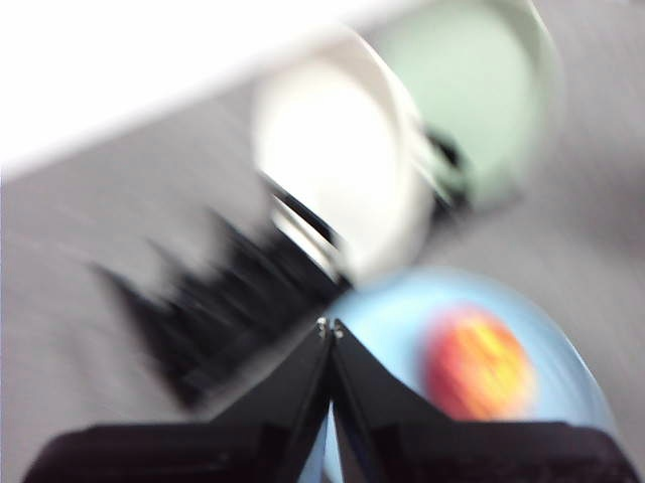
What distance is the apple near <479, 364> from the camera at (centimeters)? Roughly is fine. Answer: approximately 33 cm
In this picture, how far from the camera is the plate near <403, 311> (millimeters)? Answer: approximately 395 mm
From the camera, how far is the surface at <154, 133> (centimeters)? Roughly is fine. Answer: approximately 67 cm
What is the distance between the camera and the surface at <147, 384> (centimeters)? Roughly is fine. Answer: approximately 38 cm
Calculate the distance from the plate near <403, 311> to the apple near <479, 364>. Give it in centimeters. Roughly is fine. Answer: approximately 8 cm
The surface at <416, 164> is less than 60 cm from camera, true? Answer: yes
